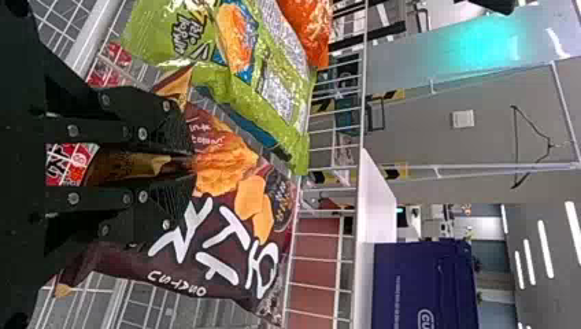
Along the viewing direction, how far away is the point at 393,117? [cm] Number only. 224.9
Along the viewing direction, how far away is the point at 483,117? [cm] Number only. 191.3
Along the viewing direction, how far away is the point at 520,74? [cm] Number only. 189.0
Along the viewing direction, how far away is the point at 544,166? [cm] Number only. 137.4
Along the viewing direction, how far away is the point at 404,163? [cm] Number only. 206.1
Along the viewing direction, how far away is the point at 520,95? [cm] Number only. 184.7
